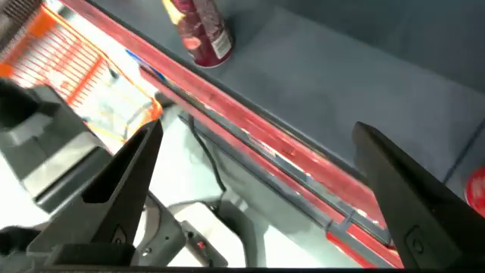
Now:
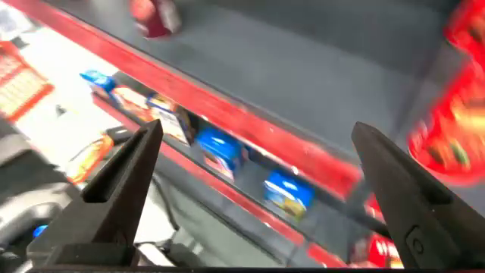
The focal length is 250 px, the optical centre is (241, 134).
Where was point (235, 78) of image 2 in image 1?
[277, 96]
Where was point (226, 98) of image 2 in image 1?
[267, 120]
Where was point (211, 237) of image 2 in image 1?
[254, 197]
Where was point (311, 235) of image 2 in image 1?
[351, 216]
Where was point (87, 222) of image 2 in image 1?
on the gripper
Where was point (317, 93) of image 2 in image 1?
[365, 116]
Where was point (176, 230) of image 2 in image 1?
[224, 191]
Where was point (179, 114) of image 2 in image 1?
hidden
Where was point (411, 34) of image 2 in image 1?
out of view
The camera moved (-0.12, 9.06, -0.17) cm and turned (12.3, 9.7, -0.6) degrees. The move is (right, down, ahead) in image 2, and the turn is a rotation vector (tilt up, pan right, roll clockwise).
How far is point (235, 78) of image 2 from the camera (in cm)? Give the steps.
In image 1: (277, 96)
Lens distortion: small
With the camera's turn undone = (277, 96) rotated by (-12.3, -9.7, 0.6) degrees = (234, 150)
Shift in y = 150 - 78 = 72 px
Pixels from centre = 150 - 134 = 16 px
Depth = (focal length × move down - pixels from centre × move ahead) / shift = (250 × 9.06 - 16 × (-0.17)) / 72 = (2265 - (-2.72)) / 72 = 2267.72 / 72 = 31.5 cm
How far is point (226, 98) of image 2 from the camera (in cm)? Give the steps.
In image 1: (267, 120)
Lens distortion: small
With the camera's turn undone = (267, 120) rotated by (-12.3, -9.7, 0.6) degrees = (224, 174)
Shift in y = 174 - 98 = 76 px
Pixels from centre = 174 - 134 = 40 px
Depth = (focal length × move down - pixels from centre × move ahead) / shift = (250 × 9.06 - 40 × (-0.17)) / 76 = (2265 - (-6.8)) / 76 = 2271.8 / 76 = 29.9 cm
